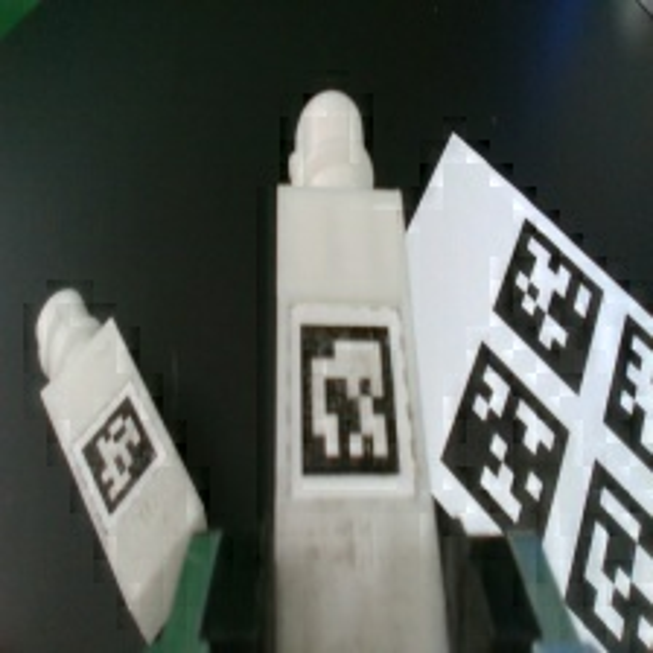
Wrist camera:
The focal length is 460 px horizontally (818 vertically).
How far into the scene is the marker board at (555,322), counting from the camera? Report lengths in inches. Format: JSON
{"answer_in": 9.8}

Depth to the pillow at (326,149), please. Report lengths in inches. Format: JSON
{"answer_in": null}

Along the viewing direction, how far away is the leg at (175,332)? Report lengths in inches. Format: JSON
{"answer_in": null}

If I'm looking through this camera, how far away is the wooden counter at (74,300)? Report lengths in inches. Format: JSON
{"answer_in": null}

Checking: how far is the spot at (473,188) from my camera right now? Report lengths in inches. Format: JSON
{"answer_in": 10.9}

How far is the spot at (534,202) from where the picture was taken? Report lengths in inches. Format: JSON
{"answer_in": 10.9}

